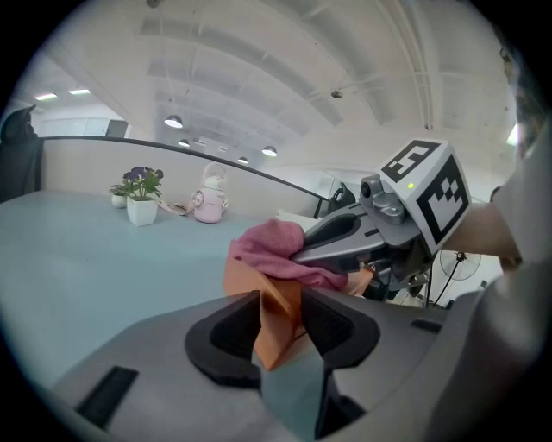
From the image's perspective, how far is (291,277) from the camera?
0.121m

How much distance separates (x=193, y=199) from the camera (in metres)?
0.401

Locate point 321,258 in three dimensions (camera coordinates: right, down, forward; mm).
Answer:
(41, 35, 122)

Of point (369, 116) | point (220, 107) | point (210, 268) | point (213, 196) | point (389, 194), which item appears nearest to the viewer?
point (389, 194)

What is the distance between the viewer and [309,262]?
13.0cm

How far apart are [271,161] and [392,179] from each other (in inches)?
232.86

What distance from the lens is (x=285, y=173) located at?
4.936m

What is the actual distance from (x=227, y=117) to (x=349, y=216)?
5511 mm

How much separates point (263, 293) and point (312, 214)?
94.7 centimetres

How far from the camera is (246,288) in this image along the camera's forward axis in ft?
0.444

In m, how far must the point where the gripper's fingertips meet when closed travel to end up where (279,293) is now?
0.015

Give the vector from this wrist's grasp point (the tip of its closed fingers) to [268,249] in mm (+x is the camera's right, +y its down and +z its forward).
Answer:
(-19, -27, 20)

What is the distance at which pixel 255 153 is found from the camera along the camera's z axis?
5.538 metres

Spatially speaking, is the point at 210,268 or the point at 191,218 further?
the point at 191,218

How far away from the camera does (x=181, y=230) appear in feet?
1.014

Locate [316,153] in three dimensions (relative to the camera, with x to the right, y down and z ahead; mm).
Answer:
(1178, -2241, 3824)

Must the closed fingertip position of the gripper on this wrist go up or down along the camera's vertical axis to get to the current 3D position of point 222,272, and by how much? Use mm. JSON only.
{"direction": "down", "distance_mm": 38}

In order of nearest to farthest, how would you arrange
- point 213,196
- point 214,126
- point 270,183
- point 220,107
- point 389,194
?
point 389,194 → point 213,196 → point 270,183 → point 220,107 → point 214,126

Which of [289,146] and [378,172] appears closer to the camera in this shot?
[378,172]

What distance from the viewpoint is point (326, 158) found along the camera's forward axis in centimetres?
356.3

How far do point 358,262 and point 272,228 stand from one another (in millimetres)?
99

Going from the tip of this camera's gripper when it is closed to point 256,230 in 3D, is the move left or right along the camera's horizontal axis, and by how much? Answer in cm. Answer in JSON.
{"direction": "left", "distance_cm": 3.2}

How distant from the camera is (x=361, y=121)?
8.845 feet

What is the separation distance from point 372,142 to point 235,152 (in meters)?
5.360

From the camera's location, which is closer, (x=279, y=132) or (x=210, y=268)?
(x=210, y=268)

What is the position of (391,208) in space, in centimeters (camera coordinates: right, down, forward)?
(10.1, -1.3, 9.6)

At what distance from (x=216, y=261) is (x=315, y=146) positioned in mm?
4617
